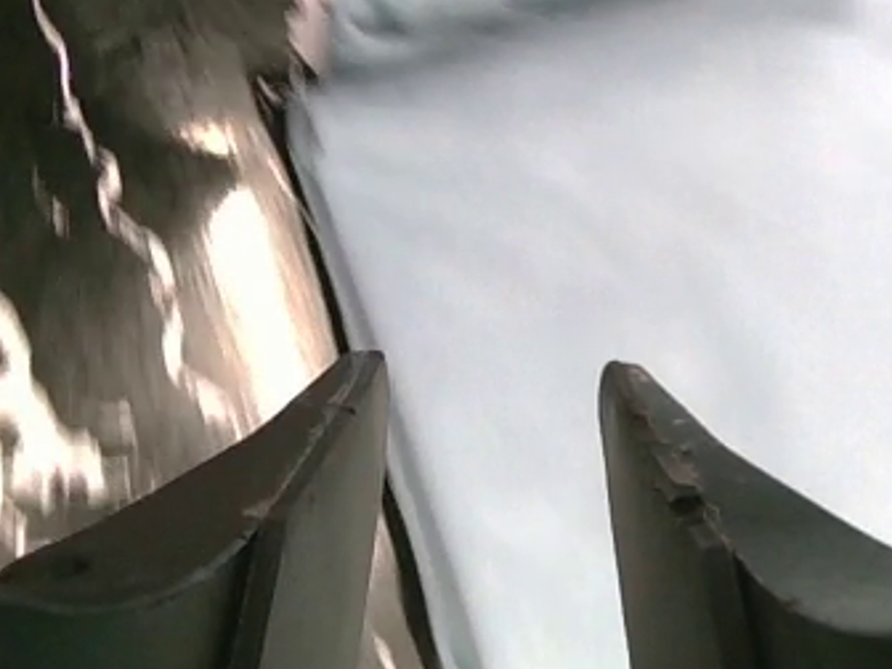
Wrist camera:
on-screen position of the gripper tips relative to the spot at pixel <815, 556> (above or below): above
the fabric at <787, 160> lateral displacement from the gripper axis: right 7.5 cm
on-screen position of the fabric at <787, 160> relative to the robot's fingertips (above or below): above
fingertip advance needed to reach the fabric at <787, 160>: 11.2 cm
